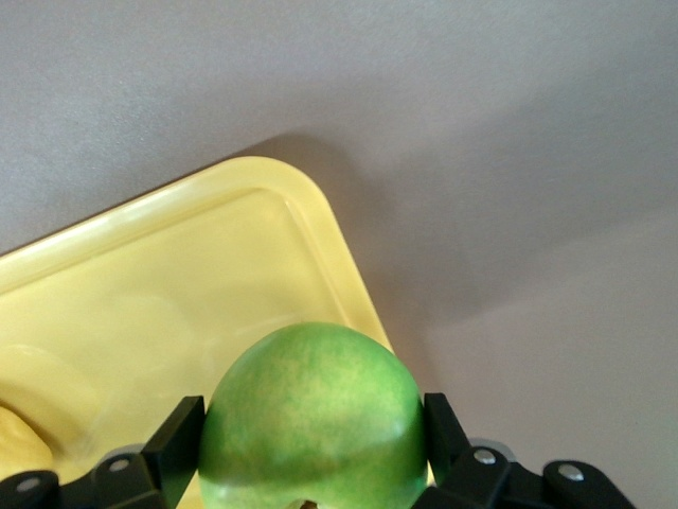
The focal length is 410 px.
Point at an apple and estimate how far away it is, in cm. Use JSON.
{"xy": [314, 422], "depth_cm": 12.1}
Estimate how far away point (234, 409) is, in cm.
12.9
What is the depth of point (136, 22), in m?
0.183
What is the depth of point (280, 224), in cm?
22.7
